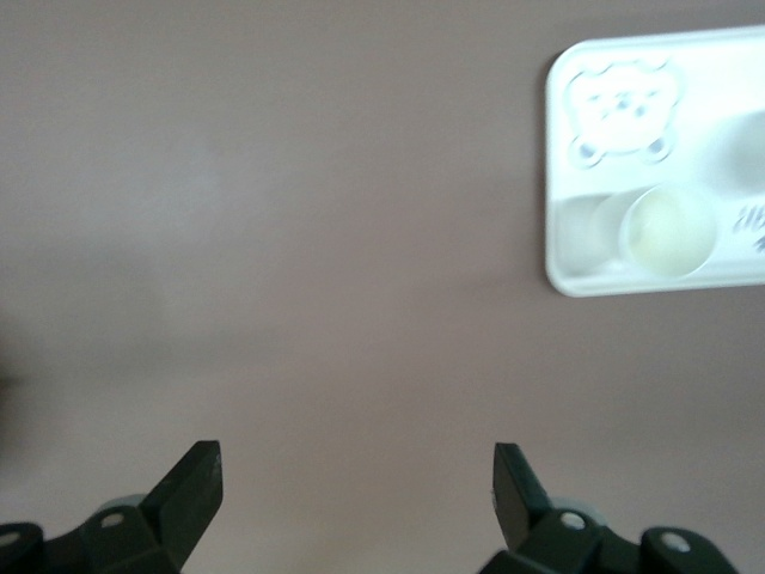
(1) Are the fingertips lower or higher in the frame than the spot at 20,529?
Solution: higher
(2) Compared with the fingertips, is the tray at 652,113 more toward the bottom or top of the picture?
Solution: top
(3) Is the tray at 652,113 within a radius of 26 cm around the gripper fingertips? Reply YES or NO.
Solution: NO
